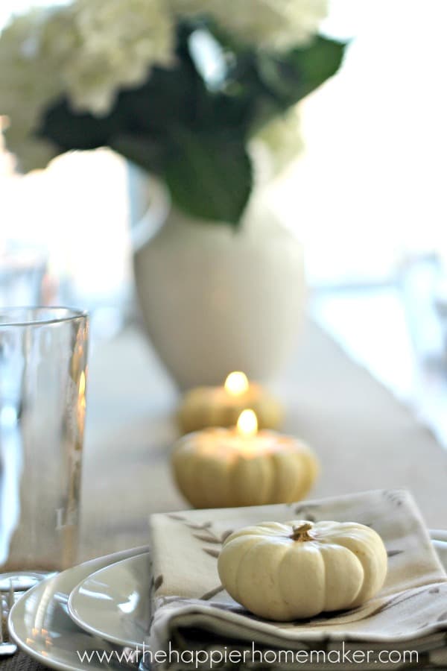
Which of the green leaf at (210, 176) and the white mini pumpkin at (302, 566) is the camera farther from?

I think the green leaf.

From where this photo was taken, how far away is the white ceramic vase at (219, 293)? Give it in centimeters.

That's 122.0 cm.

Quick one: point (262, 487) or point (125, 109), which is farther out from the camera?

It would be point (125, 109).

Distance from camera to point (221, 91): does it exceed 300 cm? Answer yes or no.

No

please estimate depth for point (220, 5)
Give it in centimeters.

Around 115.5 cm.

